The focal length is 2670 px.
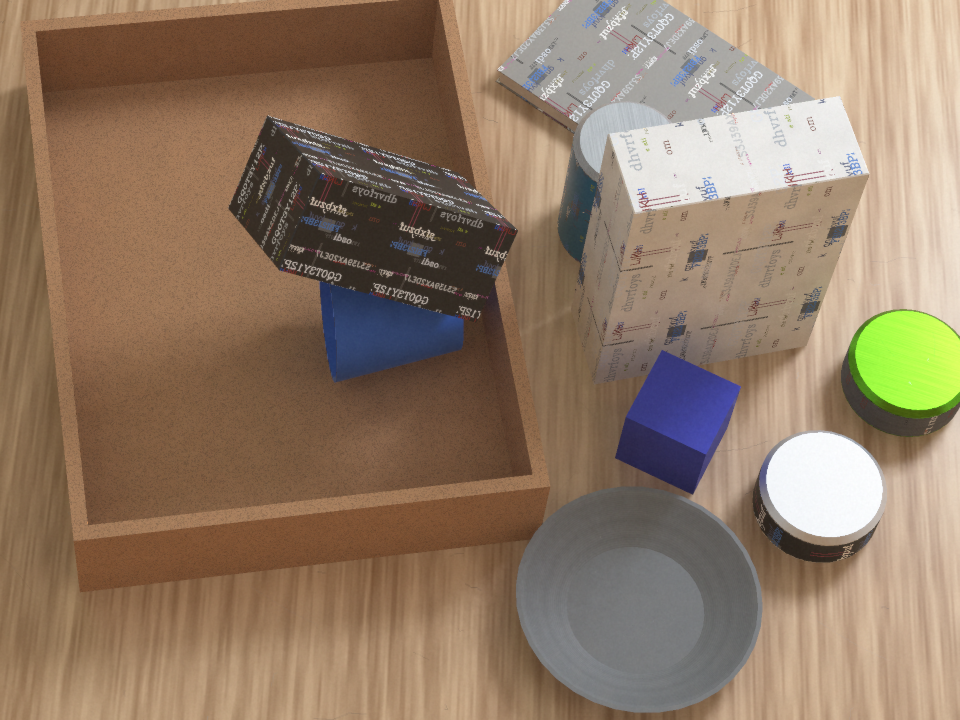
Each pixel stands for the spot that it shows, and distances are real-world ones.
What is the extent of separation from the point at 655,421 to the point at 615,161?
0.187 m

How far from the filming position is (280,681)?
168.9 centimetres

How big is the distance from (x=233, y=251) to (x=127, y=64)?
0.160 metres

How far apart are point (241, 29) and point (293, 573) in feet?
1.309

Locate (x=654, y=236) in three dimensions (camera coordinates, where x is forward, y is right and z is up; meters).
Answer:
(1.659, 0.109, 0.077)

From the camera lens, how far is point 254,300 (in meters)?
1.823

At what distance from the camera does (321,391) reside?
179.2 centimetres

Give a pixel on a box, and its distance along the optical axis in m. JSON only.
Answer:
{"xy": [371, 220], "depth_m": 1.657}

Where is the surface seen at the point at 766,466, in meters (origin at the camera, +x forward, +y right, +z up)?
(1.755, 0.188, -0.070)

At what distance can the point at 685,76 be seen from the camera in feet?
6.337

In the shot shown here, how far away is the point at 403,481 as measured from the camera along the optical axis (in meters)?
1.763

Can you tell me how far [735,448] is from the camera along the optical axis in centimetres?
179.8

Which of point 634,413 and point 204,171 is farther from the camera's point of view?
point 204,171

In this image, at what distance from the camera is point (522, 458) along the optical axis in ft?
5.658

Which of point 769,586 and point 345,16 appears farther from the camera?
point 345,16

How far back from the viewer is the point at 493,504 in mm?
1697

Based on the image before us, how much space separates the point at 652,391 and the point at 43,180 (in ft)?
1.402
